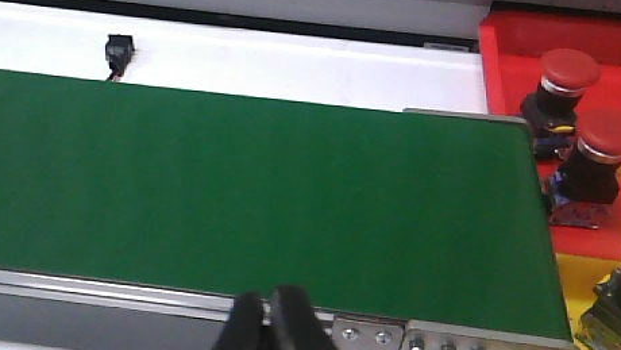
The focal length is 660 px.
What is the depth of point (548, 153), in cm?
46.6
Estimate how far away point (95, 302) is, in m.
0.328
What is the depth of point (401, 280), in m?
0.325
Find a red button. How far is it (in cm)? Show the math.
Position in the image: (569, 68)
Edges: (543, 69), (600, 69)
Span in pixels = 600 - 543 = 57 px
Physical span ~ 3.5 cm
Depth = focal length * physical span / span in pixels = 660 * 3.5 / 57 = 40.5 cm
